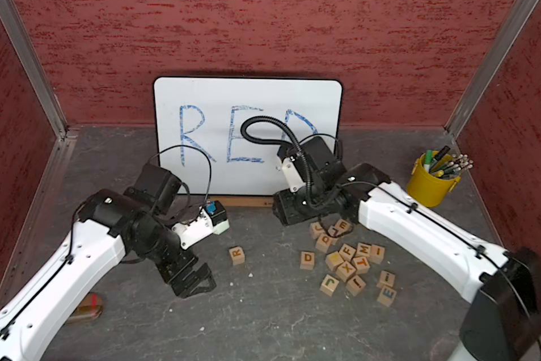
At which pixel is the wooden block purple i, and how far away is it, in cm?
(356, 284), 90.1 cm
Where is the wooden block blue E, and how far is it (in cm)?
(386, 295), 88.6 cm
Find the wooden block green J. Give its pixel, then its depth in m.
(329, 282), 0.901 m
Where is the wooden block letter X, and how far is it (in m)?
(345, 271), 0.915 m
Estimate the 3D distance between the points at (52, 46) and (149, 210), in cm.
71.5
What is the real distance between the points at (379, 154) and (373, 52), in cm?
29.1
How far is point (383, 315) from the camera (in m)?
0.885
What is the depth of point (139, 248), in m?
0.620
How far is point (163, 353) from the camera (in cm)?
83.3
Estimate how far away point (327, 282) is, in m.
0.901
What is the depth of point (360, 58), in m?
1.079
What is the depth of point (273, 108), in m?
0.921
